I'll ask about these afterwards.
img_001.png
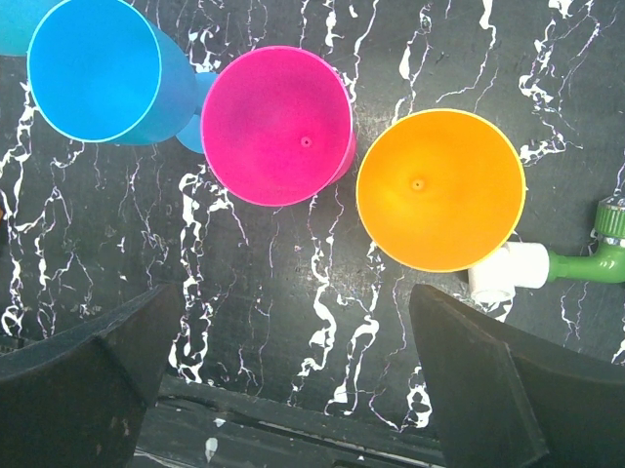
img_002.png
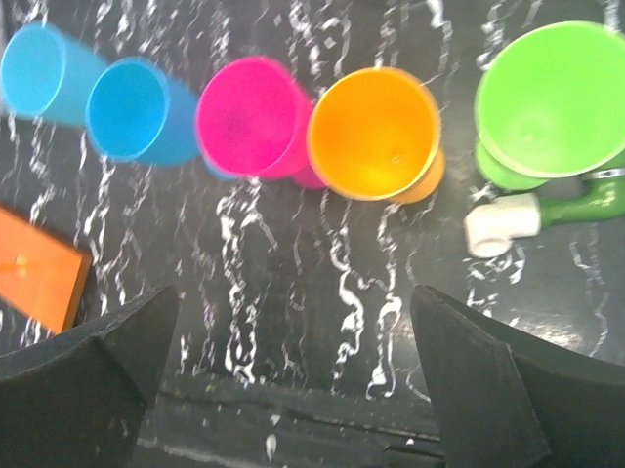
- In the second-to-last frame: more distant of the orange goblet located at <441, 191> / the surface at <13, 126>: surface at <13, 126>
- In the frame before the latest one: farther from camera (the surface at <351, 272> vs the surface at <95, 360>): surface at <351, 272>
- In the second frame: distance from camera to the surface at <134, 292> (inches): 21.4
